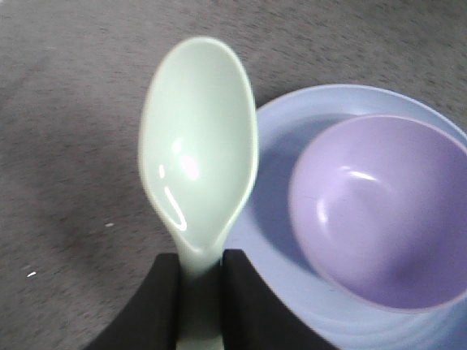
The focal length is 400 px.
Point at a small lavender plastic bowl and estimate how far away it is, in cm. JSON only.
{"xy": [378, 199], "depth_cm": 31.4}
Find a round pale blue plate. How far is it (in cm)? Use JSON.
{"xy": [413, 348], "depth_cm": 27.2}
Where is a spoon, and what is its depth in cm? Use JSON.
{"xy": [199, 127], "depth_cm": 13.3}
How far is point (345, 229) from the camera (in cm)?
30.7
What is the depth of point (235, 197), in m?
0.13
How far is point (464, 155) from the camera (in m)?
0.28
